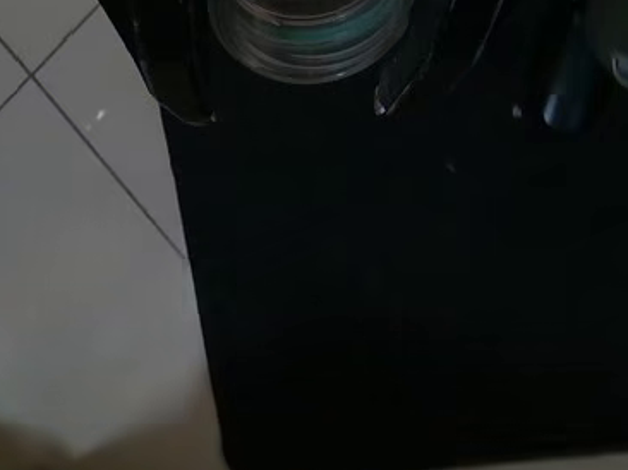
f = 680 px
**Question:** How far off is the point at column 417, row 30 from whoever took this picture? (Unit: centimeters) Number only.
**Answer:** 8.8

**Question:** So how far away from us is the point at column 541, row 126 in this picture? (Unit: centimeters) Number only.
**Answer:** 64.6

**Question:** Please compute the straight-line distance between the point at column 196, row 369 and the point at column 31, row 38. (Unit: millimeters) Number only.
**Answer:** 410

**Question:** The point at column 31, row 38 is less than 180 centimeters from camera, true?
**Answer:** yes

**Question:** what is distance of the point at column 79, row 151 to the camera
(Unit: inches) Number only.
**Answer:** 28.8

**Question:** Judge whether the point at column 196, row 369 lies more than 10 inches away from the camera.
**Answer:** yes

